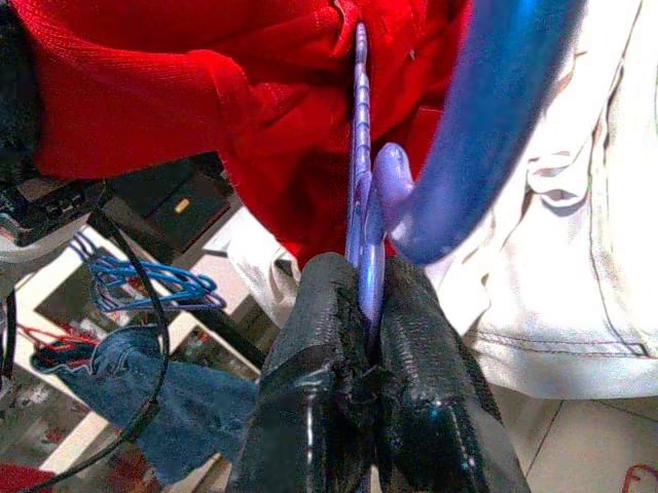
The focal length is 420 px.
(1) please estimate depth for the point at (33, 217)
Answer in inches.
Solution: I'd estimate 5.9 inches.
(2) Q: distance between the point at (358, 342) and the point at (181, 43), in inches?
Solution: Close to 3.7 inches.
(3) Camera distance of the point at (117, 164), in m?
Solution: The point at (117, 164) sits about 0.122 metres away.
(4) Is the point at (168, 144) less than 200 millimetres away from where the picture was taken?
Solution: yep
